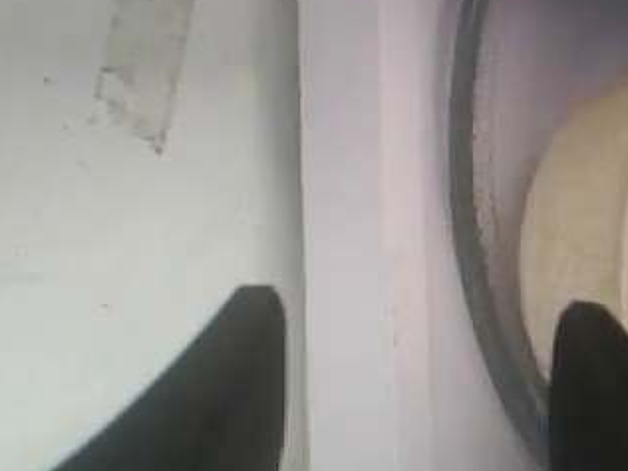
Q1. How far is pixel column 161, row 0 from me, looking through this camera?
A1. ~25.0 centimetres.

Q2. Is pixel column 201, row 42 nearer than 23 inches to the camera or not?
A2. Yes.

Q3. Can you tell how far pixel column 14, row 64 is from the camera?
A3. ~22.3 centimetres.

